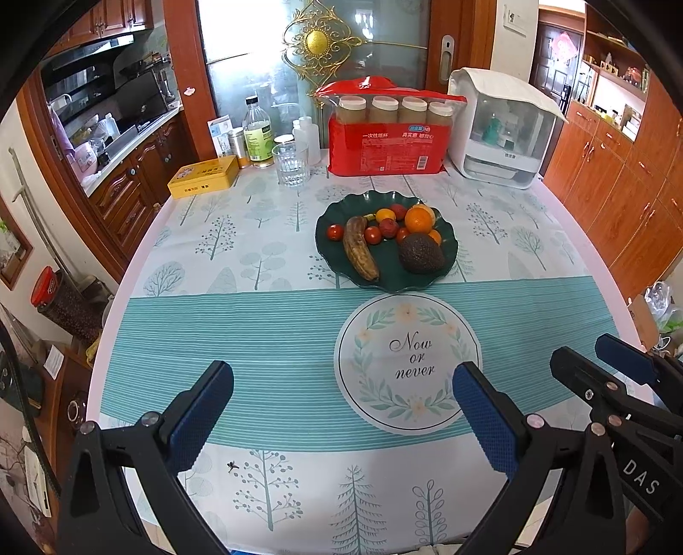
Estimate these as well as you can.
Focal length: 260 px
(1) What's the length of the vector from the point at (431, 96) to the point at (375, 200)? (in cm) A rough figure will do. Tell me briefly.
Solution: Taking depth into account, the point at (431, 96) and the point at (375, 200) are 28 cm apart.
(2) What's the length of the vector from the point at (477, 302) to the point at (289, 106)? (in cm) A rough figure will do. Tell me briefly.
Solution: Taking depth into account, the point at (477, 302) and the point at (289, 106) are 68 cm apart.
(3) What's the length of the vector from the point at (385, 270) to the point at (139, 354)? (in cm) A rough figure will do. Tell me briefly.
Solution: Taking depth into account, the point at (385, 270) and the point at (139, 354) are 43 cm apart.
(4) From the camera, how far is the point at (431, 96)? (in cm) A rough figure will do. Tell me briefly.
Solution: Looking through the camera, the point at (431, 96) is about 43 cm away.
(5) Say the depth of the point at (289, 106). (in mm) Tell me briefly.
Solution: The point at (289, 106) lies at roughly 599 mm from the camera.
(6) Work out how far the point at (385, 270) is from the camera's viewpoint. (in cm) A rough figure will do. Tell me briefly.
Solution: The estimated depth of the point at (385, 270) from the camera is 41 cm.
